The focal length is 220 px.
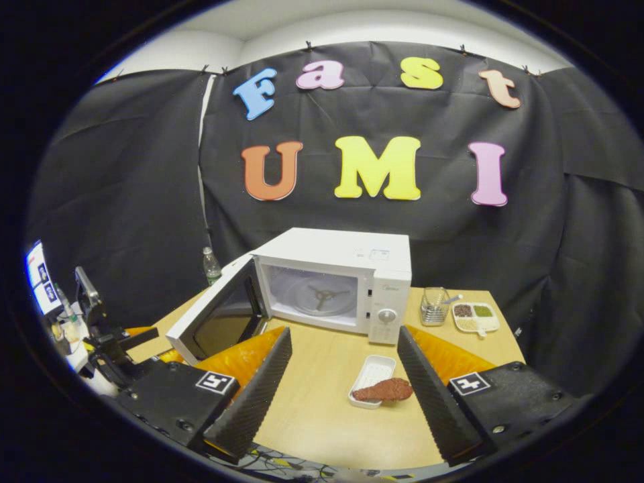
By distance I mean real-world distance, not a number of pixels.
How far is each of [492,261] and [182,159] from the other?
1552 mm

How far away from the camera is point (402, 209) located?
830mm

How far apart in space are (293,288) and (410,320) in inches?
16.23

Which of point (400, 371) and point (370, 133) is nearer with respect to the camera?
point (400, 371)

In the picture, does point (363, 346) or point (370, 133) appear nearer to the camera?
point (363, 346)

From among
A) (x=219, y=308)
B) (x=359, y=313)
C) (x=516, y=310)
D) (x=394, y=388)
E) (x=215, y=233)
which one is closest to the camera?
(x=394, y=388)

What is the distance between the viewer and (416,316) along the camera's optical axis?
1.973 ft

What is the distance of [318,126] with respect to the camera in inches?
33.02

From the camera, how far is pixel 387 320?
44.6 cm

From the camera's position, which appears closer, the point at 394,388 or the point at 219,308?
the point at 394,388

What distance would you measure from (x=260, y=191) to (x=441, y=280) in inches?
38.70

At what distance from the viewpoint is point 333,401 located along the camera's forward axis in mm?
334

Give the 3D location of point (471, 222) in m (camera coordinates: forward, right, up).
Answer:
(0.713, 0.609, 0.095)

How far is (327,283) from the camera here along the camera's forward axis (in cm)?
74.8

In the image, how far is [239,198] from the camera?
1057 mm

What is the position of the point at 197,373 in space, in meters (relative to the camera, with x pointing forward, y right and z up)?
(0.067, -0.060, -0.067)

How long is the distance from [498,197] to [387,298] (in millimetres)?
703

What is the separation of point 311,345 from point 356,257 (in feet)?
0.99

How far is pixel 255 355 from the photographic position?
0.10 meters

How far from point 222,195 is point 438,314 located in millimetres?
1173

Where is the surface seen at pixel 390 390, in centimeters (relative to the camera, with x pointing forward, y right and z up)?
(30.2, 12.4, -32.7)

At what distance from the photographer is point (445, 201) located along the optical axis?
744mm

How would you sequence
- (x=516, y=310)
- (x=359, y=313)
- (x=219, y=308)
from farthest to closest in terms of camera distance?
(x=516, y=310), (x=359, y=313), (x=219, y=308)
